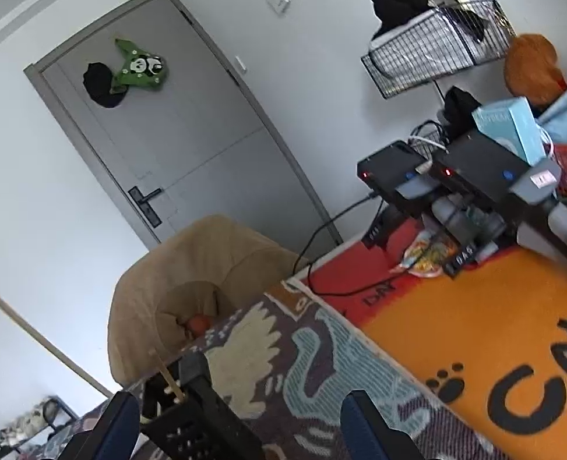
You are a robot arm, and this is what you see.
excess range of the spot at pixel (31, 391) relative to the black utensil holder seen at (210, 440) - 1361 mm
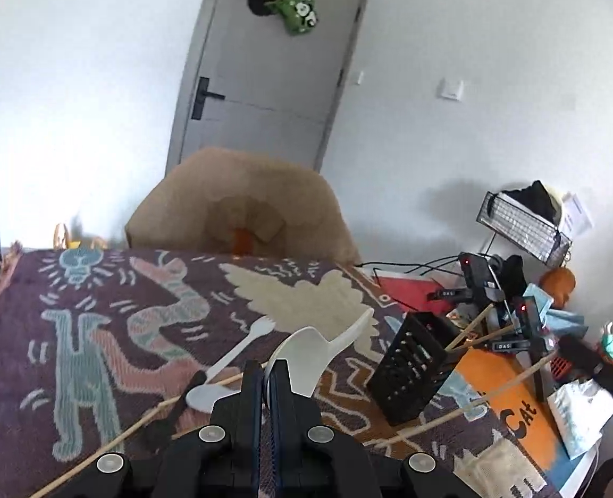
excess range of the black slotted holder seen at (411, 374) relative to the black utensil seen at (167, 419) - 77 mm
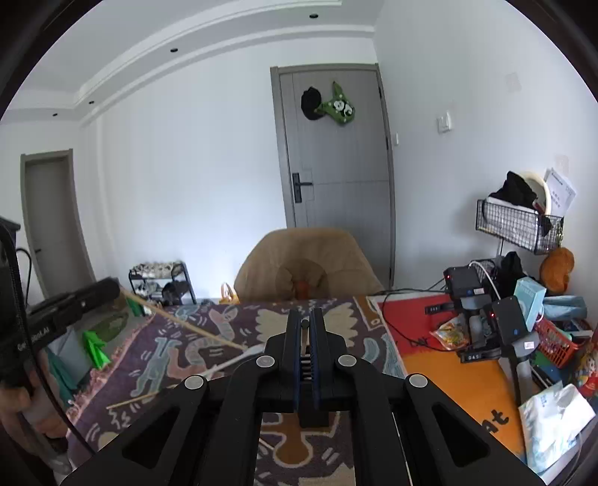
excess range of the spot at pixel (412, 271) relative to the patterned woven rug seen at (179, 355) - 1018 mm
